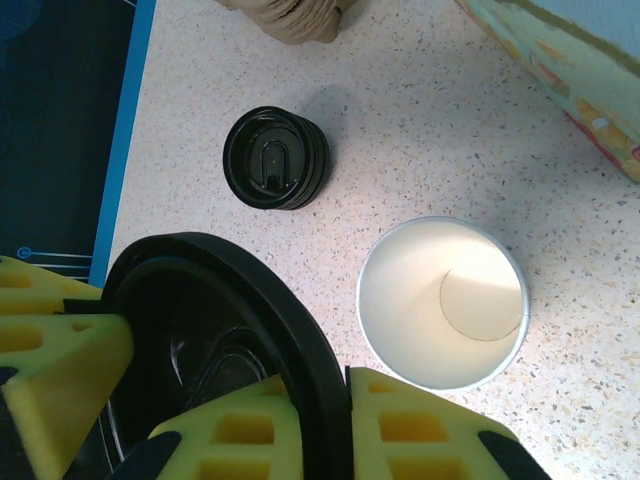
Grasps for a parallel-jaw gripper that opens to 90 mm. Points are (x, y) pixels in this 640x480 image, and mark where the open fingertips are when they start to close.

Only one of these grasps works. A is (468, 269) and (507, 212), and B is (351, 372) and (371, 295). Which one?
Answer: A

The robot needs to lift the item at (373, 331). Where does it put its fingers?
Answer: [[416, 406], [440, 320]]

